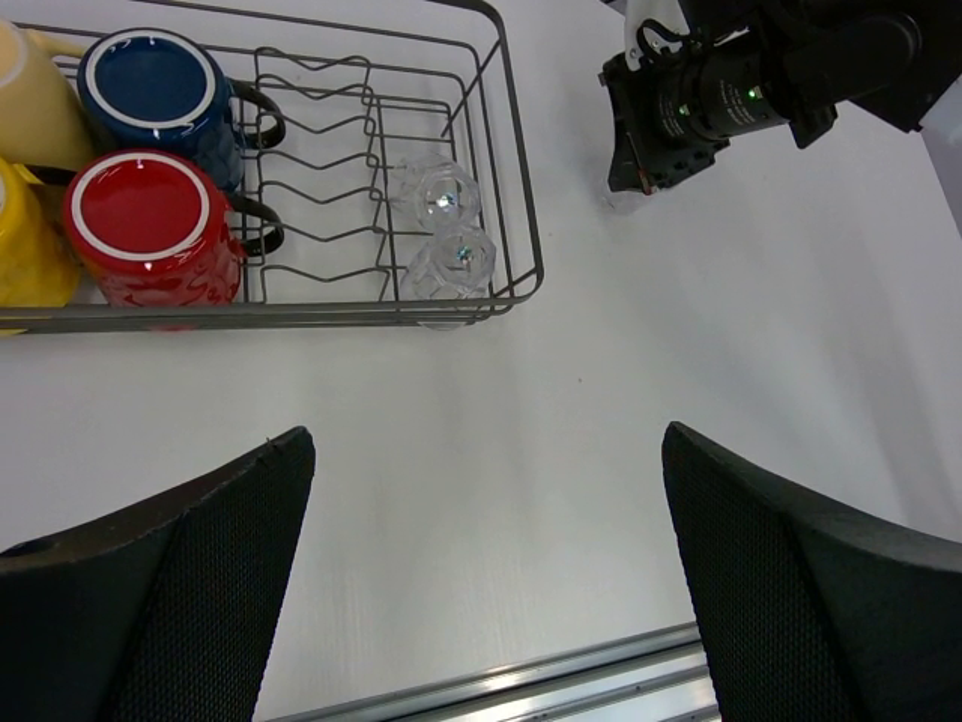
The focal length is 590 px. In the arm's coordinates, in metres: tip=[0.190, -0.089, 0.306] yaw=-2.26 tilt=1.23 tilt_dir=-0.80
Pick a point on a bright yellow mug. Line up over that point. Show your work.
Bright yellow mug: pixel (23, 248)
Where the gripper would land: (363, 521)
Gap right in the picture ≈ -0.204 m
Gap up in the picture ≈ 0.134 m
Picture right, in the arm's axes = (cos(yaw), sin(yaw)) = (cos(-2.26), sin(-2.26)) = (-0.636, -0.772)
Picture up, in the arm's axes = (-sin(yaw), cos(yaw)) = (0.772, -0.636)
Move = gap right × picture right + gap up × picture up = -0.204 × (-0.636, -0.772) + 0.134 × (0.772, -0.636) = (0.233, 0.072) m
Target = tip + move = (0.190, -0.089) + (0.233, 0.072) = (0.423, -0.017) m
Length of the move = √(0.233² + 0.072²) = 0.244 m
Lined up already (within 0.02 m)? 0.244 ≥ 0.02, so no
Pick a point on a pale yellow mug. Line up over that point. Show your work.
Pale yellow mug: pixel (30, 91)
Where the gripper would land: (363, 521)
Gap right in the picture ≈ -0.210 m
Gap up in the picture ≈ 0.218 m
Picture right, in the arm's axes = (cos(yaw), sin(yaw)) = (cos(-2.26), sin(-2.26)) = (-0.636, -0.772)
Picture up, in the arm's axes = (-sin(yaw), cos(yaw)) = (0.772, -0.636)
Move = gap right × picture right + gap up × picture up = -0.210 × (-0.636, -0.772) + 0.218 × (0.772, -0.636) = (0.302, 0.023) m
Target = tip + move = (0.190, -0.089) + (0.302, 0.023) = (0.492, -0.066) m
Length of the move = √(0.302² + 0.023²) = 0.303 m
Lined up already (within 0.02 m)? 0.303 ≥ 0.02, so no
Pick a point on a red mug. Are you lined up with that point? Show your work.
Red mug: pixel (151, 226)
Where the gripper would land: (363, 521)
Gap right in the picture ≈ -0.140 m
Gap up in the picture ≈ 0.149 m
Picture right, in the arm's axes = (cos(yaw), sin(yaw)) = (cos(-2.26), sin(-2.26)) = (-0.636, -0.772)
Picture up, in the arm's axes = (-sin(yaw), cos(yaw)) = (0.772, -0.636)
Move = gap right × picture right + gap up × picture up = -0.140 × (-0.636, -0.772) + 0.149 × (0.772, -0.636) = (0.204, 0.013) m
Target = tip + move = (0.190, -0.089) + (0.204, 0.013) = (0.394, -0.076) m
Length of the move = √(0.204² + 0.013²) = 0.204 m
Lined up (within 0.02 m)? 0.204 ≥ 0.02, so no
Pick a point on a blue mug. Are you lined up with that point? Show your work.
Blue mug: pixel (151, 91)
Where the gripper would land: (363, 521)
Gap right in the picture ≈ -0.155 m
Gap up in the picture ≈ 0.240 m
Picture right, in the arm's axes = (cos(yaw), sin(yaw)) = (cos(-2.26), sin(-2.26)) = (-0.636, -0.772)
Picture up, in the arm's axes = (-sin(yaw), cos(yaw)) = (0.772, -0.636)
Move = gap right × picture right + gap up × picture up = -0.155 × (-0.636, -0.772) + 0.240 × (0.772, -0.636) = (0.284, -0.033) m
Target = tip + move = (0.190, -0.089) + (0.284, -0.033) = (0.474, -0.122) m
Length of the move = √(0.284² + (-0.033)²) = 0.286 m
Lined up (within 0.02 m)? 0.286 ≥ 0.02, so no
